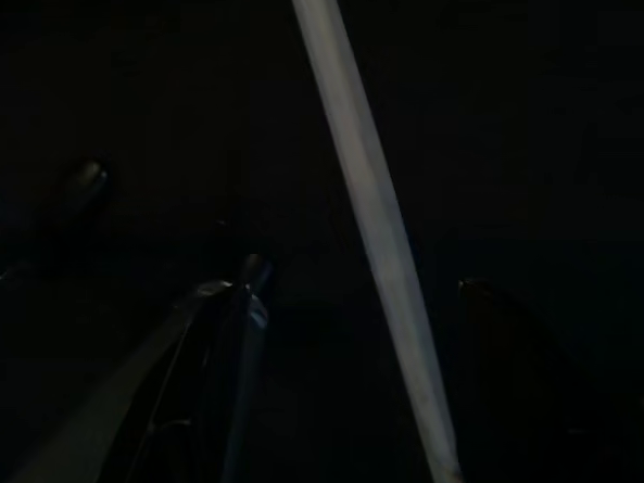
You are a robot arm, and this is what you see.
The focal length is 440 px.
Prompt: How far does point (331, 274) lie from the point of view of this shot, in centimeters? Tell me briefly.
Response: In camera coordinates, point (331, 274) has a depth of 63.9 centimeters.

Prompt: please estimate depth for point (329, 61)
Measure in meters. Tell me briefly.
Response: From where the picture was taken, point (329, 61) is about 0.625 meters away.

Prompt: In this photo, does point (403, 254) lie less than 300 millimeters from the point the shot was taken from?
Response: No.

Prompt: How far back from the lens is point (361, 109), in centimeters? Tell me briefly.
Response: The distance between the lens and point (361, 109) is 62.7 centimeters.

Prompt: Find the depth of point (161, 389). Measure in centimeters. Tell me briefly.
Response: The camera is separated from point (161, 389) by 6.7 centimeters.

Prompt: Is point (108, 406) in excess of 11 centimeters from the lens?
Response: No.

